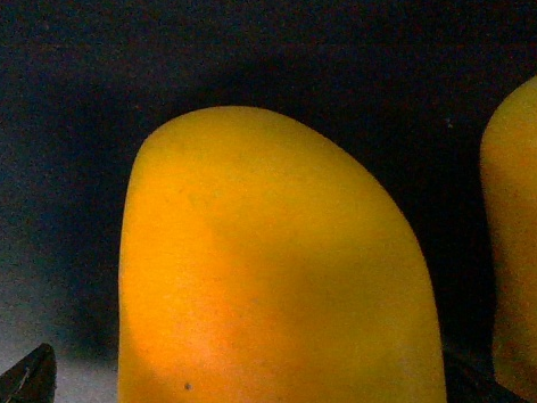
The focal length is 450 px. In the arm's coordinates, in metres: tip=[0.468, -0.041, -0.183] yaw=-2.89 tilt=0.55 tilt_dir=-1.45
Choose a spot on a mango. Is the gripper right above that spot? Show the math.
Mango: at (279, 269)
Spot straight below the gripper: (239, 364)
Gap right in the picture ≈ 0.001 m
Gap up in the picture ≈ 0.021 m
Picture right, in the arm's axes = (cos(yaw), sin(yaw)) = (cos(-2.89), sin(-2.89)) = (-0.969, -0.249)
Picture up, in the arm's axes = (-sin(yaw), cos(yaw)) = (0.249, -0.969)
Move = gap right × picture right + gap up × picture up = 0.001 × (-0.969, -0.249) + 0.021 × (0.249, -0.969) = (0.004, -0.021) m
Goal = tip + move = (0.468, -0.041) + (0.004, -0.021) = (0.472, -0.062) m
Distance to move = √(0.004² + (-0.021)²) = 0.021 m
Lined up (within 0.02 m)? 0.021 ≥ 0.02, so no
